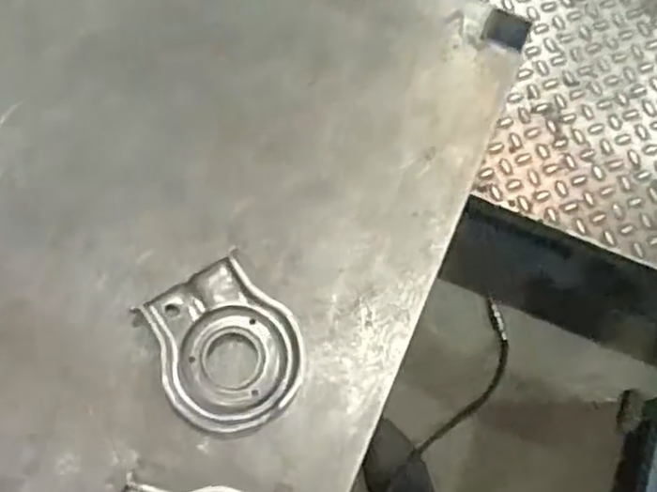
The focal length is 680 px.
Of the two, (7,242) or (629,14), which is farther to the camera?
(629,14)

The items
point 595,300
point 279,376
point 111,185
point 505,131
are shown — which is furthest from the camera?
point 595,300

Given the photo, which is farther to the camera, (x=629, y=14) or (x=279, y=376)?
(x=629, y=14)

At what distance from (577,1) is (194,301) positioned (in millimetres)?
961

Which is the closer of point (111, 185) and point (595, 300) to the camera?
point (111, 185)

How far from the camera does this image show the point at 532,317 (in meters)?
1.29

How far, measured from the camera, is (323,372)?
20.30 inches

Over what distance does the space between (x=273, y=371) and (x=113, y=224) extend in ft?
0.58

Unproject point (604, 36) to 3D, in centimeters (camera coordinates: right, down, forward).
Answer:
(46.9, -35.6, 114.5)

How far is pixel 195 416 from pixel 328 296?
13.5 centimetres

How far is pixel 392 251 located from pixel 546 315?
2.711 ft

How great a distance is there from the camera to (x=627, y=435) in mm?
1245

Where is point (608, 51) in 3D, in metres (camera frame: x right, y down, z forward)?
(0.471, -0.327, 1.135)

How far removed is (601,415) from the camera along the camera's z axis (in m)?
1.27

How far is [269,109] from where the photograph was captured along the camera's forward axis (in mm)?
584

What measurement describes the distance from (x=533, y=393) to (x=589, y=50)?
630 millimetres

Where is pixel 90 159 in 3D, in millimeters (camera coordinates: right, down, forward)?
(-197, -72, 558)

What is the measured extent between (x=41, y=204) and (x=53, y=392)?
0.493ft

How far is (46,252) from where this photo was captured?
1.745 ft

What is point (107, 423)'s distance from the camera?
0.50 m

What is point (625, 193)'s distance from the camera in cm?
106.4

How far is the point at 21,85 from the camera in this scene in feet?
1.87

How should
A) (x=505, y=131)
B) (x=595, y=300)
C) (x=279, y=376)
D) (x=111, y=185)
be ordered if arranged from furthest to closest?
(x=595, y=300), (x=505, y=131), (x=111, y=185), (x=279, y=376)
